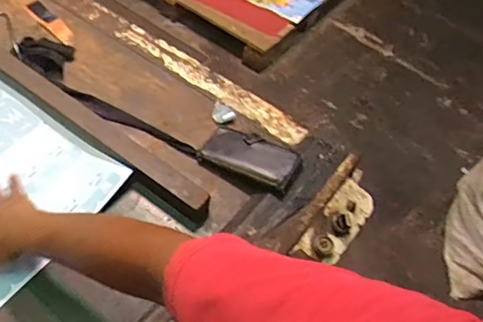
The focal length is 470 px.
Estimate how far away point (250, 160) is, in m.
0.754
